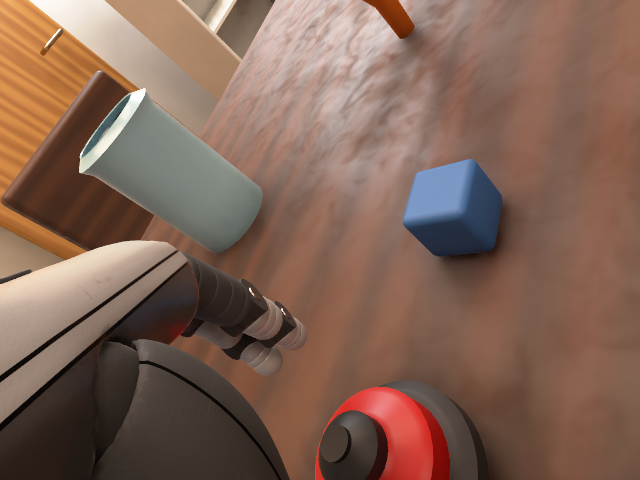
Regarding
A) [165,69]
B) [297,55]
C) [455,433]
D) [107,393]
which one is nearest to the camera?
[107,393]

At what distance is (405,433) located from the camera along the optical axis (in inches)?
6.23

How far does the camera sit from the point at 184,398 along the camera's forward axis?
0.08m

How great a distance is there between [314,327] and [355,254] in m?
0.05

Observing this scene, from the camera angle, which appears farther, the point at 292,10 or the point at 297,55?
the point at 292,10

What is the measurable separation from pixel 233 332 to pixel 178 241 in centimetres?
35.5

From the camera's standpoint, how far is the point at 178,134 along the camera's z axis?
14.46 inches

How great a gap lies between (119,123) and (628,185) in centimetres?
31.5

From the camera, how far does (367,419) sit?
6.30 inches

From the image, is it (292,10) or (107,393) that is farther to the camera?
(292,10)

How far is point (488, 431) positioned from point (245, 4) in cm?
249.7

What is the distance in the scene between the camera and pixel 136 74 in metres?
2.20

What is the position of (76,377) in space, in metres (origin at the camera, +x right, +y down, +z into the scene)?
(-0.036, 0.020, 0.068)

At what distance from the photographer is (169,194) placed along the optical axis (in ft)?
1.21

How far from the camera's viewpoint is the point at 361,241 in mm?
291

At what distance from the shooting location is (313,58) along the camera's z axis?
52.5 cm

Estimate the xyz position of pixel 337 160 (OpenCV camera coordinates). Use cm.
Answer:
(1.4, -6.3, 36.5)

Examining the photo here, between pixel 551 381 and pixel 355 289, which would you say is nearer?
pixel 551 381

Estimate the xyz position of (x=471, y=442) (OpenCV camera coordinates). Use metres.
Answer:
(0.052, 0.070, 0.161)

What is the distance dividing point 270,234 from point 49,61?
1818mm

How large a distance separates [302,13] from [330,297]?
0.51 metres

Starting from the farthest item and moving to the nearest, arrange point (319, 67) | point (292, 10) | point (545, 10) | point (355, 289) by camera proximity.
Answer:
point (292, 10)
point (319, 67)
point (545, 10)
point (355, 289)

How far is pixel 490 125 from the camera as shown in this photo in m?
0.27
